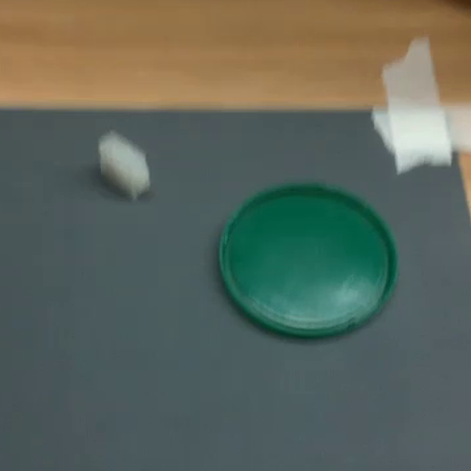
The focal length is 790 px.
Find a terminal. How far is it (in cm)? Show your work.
Location: (123, 166)
Endpoints: (98, 146), (150, 184)
Apparent span = sqrt((150 - 98)**2 + (184 - 146)**2) = 64 px
True span ~ 3.2 cm
Depth = focal length * true span / apparent span = 790 * 3.2 / 64 = 39.5 cm
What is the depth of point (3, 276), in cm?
38.1
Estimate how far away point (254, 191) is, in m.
0.411
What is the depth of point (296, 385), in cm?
35.9
